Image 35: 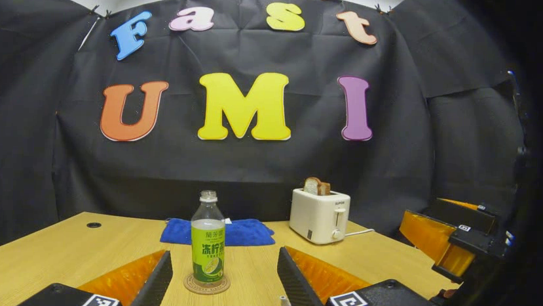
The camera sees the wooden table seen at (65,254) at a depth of 22.9 centimeters.
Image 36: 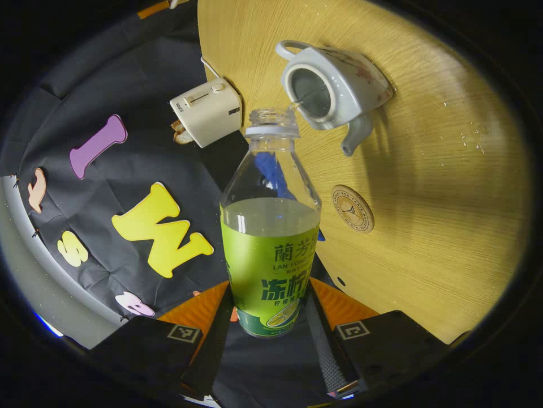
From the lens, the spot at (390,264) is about 27.3 centimeters away.
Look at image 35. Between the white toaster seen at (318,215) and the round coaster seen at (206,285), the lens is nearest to the round coaster.
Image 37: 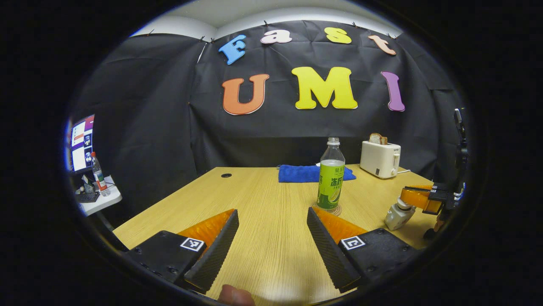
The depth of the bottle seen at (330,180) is 26.6 centimeters.
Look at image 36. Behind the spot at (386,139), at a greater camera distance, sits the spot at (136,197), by 34.7 centimeters.
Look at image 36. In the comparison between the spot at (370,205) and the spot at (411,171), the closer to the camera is the spot at (411,171).
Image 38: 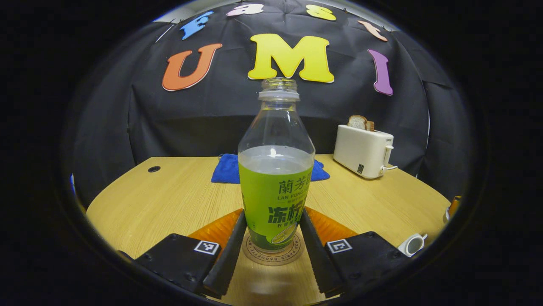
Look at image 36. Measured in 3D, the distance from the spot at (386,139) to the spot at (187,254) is 67.1 centimeters.
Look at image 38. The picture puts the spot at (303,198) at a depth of 10.2 centimeters.
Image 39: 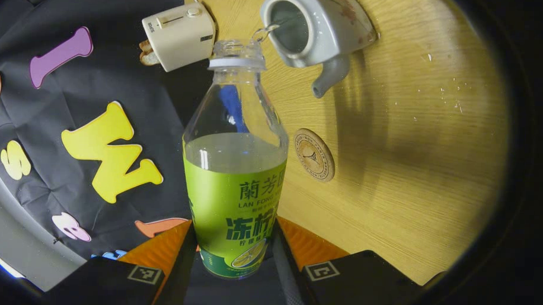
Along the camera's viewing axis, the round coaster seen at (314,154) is 31.8 centimeters out.
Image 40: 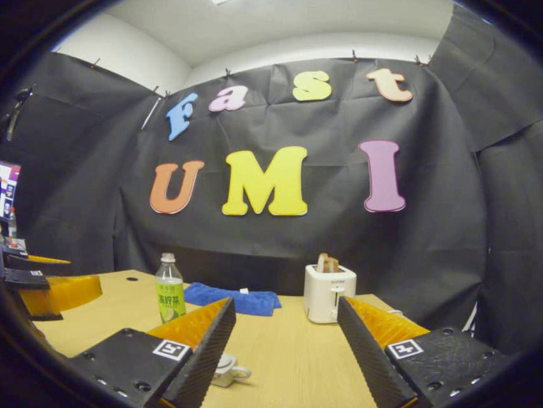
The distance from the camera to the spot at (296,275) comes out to 71.1 centimeters.
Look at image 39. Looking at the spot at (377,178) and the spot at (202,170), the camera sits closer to the spot at (202,170).
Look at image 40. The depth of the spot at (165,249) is 85.5 centimeters.
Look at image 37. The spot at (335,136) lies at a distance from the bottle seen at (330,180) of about 41.0 centimeters.
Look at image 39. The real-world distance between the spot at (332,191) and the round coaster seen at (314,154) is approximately 8.3 centimeters.
